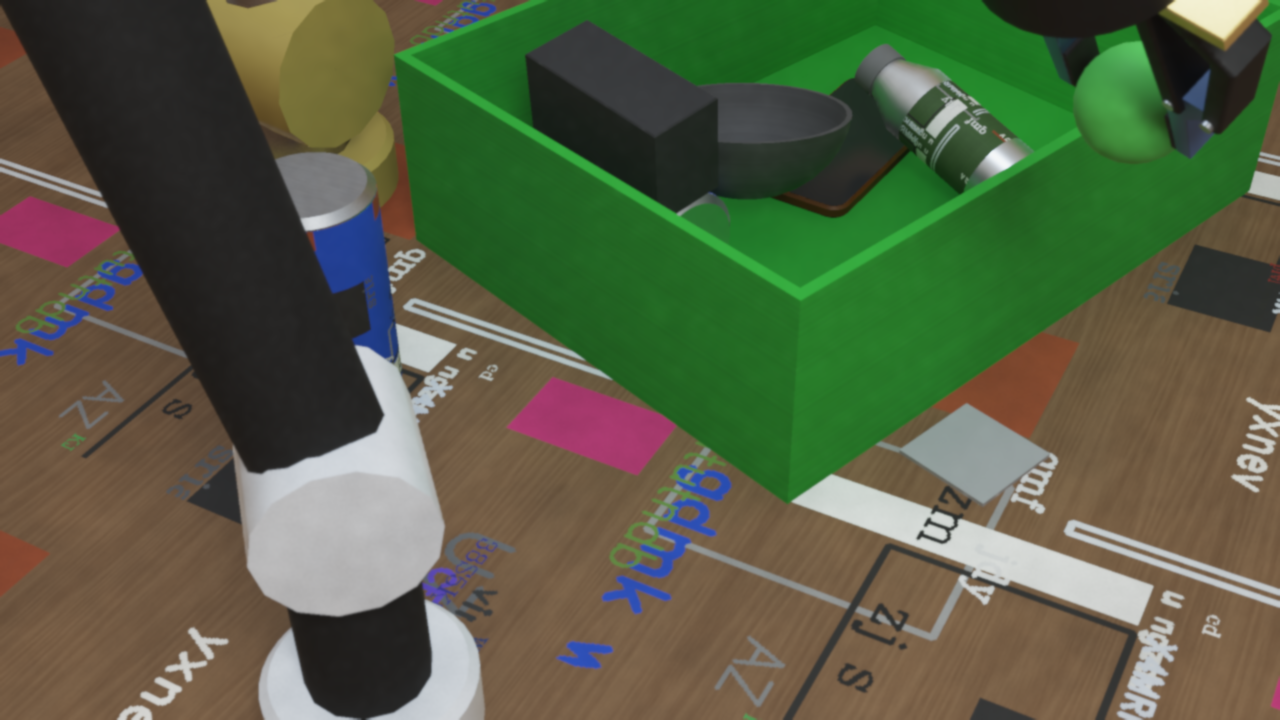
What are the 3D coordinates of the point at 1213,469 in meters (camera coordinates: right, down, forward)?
(0.276, 0.053, 0.761)

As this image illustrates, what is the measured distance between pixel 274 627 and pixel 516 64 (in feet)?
1.20

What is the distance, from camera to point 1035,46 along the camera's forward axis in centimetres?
101.8

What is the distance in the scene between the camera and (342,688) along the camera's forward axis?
23.46 inches

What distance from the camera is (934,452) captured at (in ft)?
2.52

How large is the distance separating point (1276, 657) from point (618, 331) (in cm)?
33.8

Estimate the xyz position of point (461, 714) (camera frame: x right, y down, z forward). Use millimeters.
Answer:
(-69, 138, 612)

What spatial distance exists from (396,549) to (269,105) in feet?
1.31

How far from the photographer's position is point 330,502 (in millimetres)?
520

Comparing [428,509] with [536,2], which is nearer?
[428,509]

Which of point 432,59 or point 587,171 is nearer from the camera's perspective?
point 587,171

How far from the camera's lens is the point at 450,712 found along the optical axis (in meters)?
0.61

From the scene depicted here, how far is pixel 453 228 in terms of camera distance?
880mm

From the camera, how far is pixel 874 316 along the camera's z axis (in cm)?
71.8

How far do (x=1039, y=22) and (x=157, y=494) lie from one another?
19.08 inches

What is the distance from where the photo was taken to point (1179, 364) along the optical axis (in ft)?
2.70

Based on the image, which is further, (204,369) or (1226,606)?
(1226,606)
